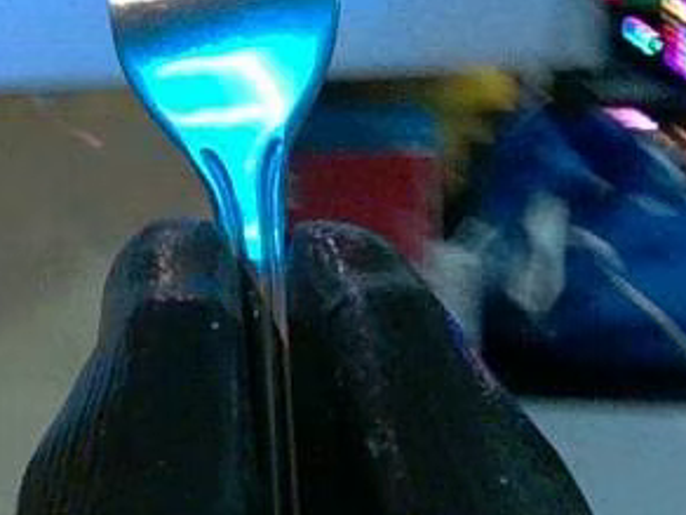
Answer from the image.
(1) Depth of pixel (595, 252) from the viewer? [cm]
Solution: 94.0
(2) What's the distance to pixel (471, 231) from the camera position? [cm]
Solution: 95.3
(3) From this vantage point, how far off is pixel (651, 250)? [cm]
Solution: 94.5
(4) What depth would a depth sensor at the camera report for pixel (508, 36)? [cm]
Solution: 23.5
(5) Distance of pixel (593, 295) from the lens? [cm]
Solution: 93.4
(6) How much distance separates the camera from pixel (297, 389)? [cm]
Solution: 7.9
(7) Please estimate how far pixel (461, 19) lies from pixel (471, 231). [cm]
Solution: 72.5
